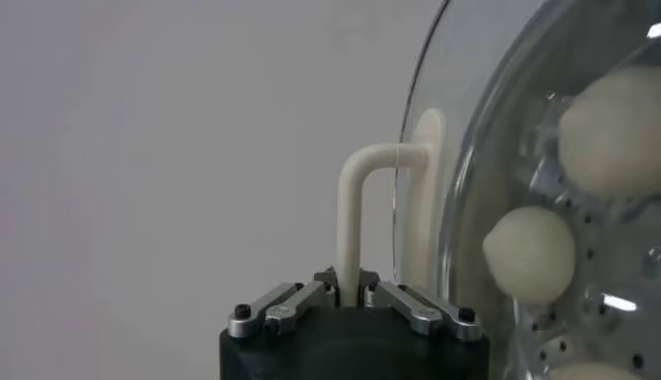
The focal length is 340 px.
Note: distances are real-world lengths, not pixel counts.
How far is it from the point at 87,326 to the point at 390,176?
557mm

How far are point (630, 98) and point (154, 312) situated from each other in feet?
2.103

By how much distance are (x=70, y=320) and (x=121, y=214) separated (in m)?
0.201

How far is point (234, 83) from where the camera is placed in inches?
19.79

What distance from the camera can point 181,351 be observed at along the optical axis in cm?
56.0

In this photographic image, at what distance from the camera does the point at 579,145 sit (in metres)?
0.239

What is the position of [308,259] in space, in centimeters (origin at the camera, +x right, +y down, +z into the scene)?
(-3.8, 10.8, 53.9)

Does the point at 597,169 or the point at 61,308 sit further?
the point at 61,308

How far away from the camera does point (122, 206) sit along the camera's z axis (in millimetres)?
538

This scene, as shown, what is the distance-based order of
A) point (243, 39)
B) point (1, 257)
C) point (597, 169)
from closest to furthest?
point (597, 169) → point (243, 39) → point (1, 257)

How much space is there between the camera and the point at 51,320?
554 millimetres

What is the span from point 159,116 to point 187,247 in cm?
20.9

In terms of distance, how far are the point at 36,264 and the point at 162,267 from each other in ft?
0.673

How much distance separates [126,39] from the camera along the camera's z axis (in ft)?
1.657

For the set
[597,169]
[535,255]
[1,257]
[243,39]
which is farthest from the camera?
[1,257]

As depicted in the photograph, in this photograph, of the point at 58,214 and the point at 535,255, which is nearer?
the point at 535,255

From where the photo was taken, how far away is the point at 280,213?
0.532 metres

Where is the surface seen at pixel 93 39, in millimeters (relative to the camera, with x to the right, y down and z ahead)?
(-360, -229, 506)

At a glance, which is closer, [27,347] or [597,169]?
[597,169]

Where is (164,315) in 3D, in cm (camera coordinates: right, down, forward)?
(-27.6, 20.4, 55.6)

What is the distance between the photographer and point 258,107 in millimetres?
505

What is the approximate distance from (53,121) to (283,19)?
1.281ft

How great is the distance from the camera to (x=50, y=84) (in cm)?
51.6
